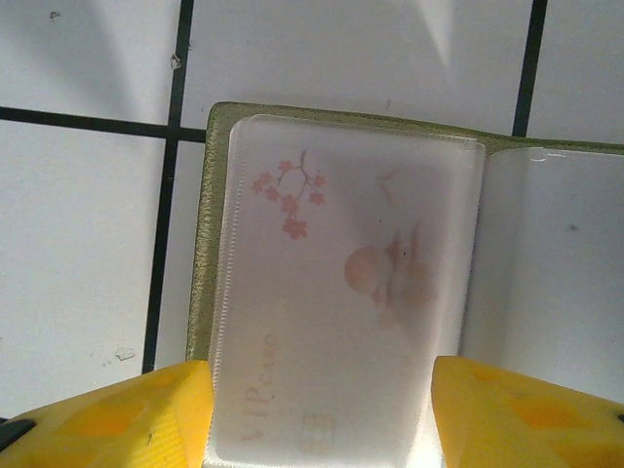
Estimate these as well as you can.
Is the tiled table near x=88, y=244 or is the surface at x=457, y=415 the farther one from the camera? the tiled table near x=88, y=244
